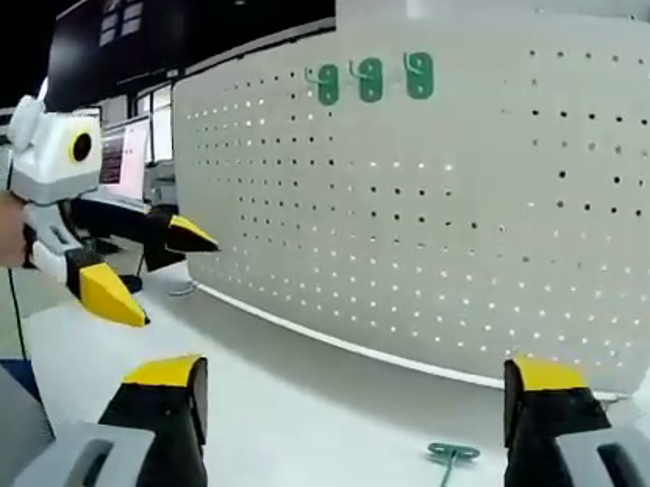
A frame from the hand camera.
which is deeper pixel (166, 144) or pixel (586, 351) pixel (166, 144)
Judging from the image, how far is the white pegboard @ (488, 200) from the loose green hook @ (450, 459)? approx. 229 mm
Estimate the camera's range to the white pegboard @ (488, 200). approx. 263 mm
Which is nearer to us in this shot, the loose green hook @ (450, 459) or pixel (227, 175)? the loose green hook @ (450, 459)
